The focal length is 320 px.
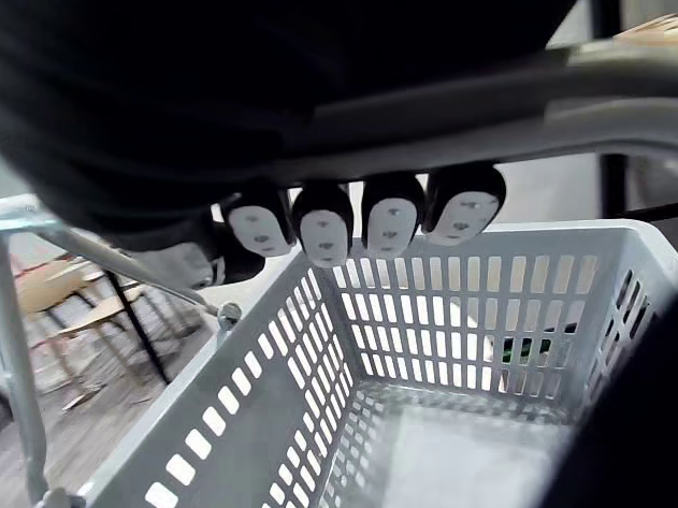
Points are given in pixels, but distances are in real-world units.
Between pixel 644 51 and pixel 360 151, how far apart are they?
0.151 feet

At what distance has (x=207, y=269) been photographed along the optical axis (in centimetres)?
8.5

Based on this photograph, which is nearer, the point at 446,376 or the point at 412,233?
the point at 412,233

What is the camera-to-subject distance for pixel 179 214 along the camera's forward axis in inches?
2.59

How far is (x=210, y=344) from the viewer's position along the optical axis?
0.198m

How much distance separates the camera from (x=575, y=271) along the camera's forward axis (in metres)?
0.227

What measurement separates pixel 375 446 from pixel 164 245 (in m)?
0.304

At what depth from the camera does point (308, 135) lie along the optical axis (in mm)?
62

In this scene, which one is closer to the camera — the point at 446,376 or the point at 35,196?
the point at 35,196

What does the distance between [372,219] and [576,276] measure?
0.219 m

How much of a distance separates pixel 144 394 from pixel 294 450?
5.881ft

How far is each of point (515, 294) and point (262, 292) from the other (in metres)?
0.195

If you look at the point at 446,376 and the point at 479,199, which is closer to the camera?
the point at 479,199

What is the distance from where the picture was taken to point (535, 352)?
272 millimetres

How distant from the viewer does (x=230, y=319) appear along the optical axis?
0.212m

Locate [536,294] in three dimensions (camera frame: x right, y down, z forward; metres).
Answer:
(0.150, 0.031, 0.250)

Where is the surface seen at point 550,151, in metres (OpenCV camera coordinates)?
(0.040, -0.019, 0.063)

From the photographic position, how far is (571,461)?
22.7cm

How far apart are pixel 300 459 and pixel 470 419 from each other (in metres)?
0.159

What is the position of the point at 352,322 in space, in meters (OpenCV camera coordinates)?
(0.014, 0.072, 0.336)

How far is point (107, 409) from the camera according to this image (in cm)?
163.7
